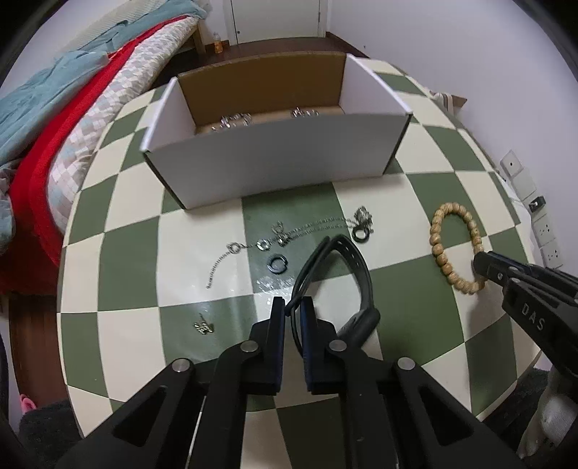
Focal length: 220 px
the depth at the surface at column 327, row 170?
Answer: about 16.5 centimetres
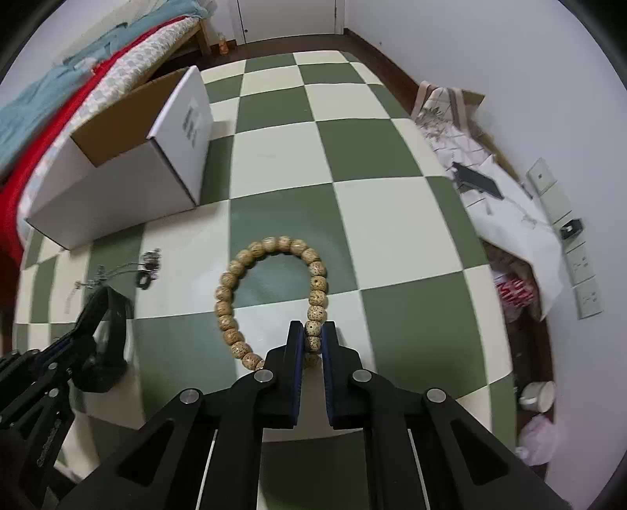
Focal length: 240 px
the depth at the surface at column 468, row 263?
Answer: about 14.5 centimetres
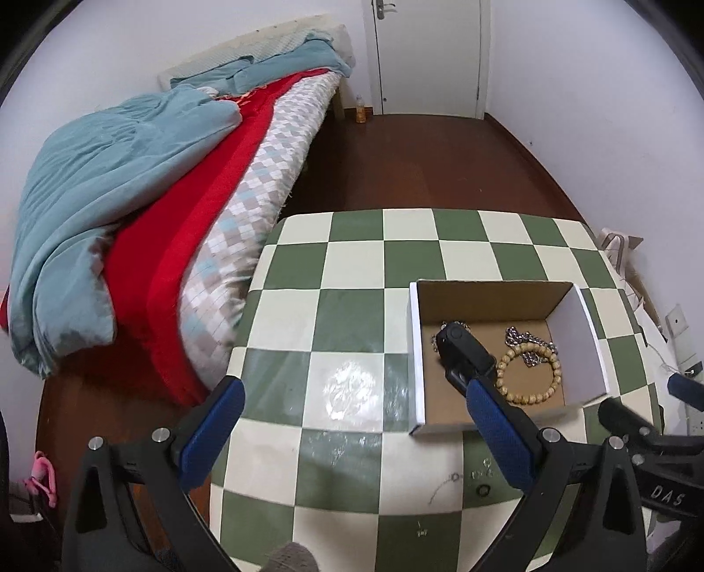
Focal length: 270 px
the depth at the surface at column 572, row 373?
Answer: about 20.5 centimetres
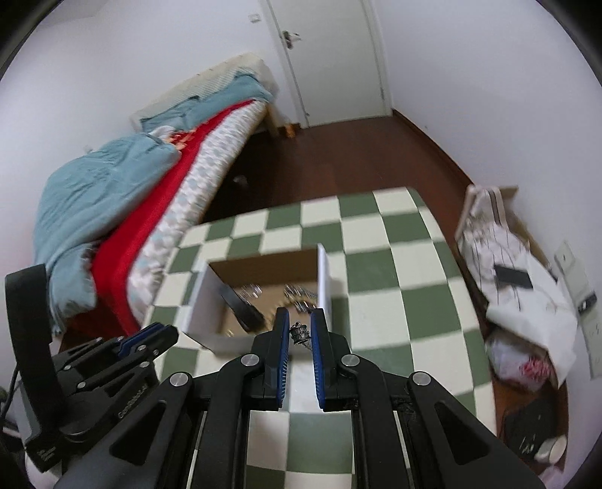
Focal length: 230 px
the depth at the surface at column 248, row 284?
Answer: about 37.4 centimetres
